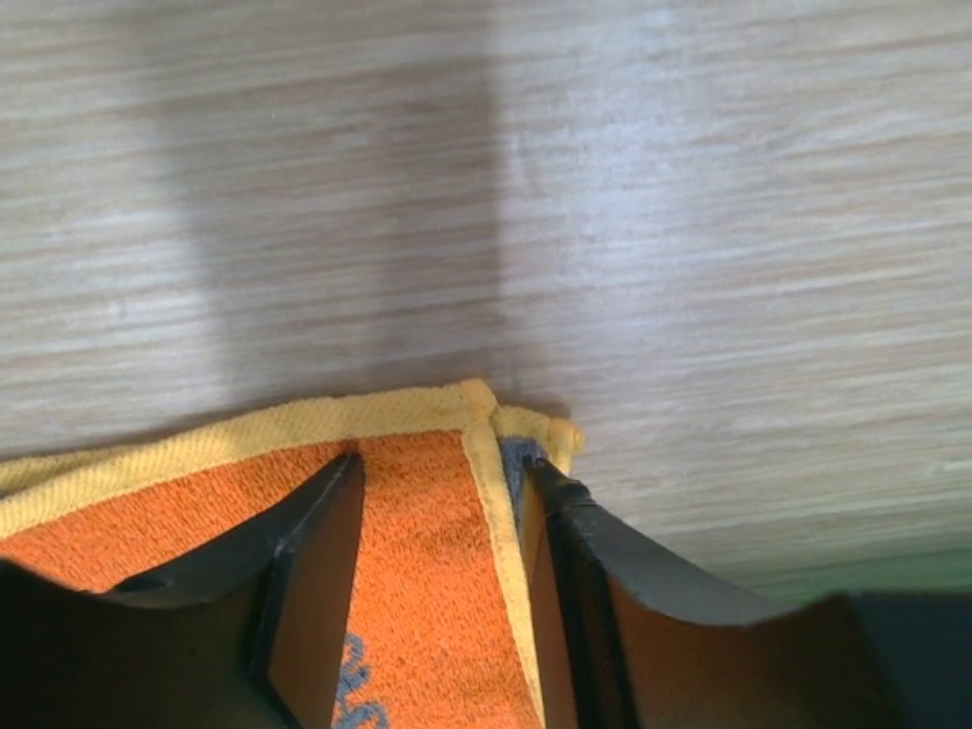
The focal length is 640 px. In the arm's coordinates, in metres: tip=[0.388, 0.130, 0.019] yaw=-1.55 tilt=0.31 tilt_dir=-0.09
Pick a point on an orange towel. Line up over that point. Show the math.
Orange towel: pixel (438, 659)
Going straight down, the gripper lands at: (437, 463)
Error right in the picture ≈ 0.000 m
Error up in the picture ≈ -0.073 m
Picture right, in the arm's axes = (cos(yaw), sin(yaw)) = (cos(-1.55), sin(-1.55)) = (0.021, -1.000)
Picture up, in the arm's axes = (-sin(yaw), cos(yaw)) = (1.000, 0.021)
Move = error right · picture right + error up · picture up = 0.000 · (0.021, -1.000) + (-0.073) · (1.000, 0.021) = (-0.073, -0.002) m
Target = tip + move = (0.388, 0.130) + (-0.073, -0.002) = (0.315, 0.128) m
Length of the move = √((-0.073)² + (-0.002)²) = 0.073 m
Lined up before the move (within 0.02 m)? 0.073 ≥ 0.02, so no
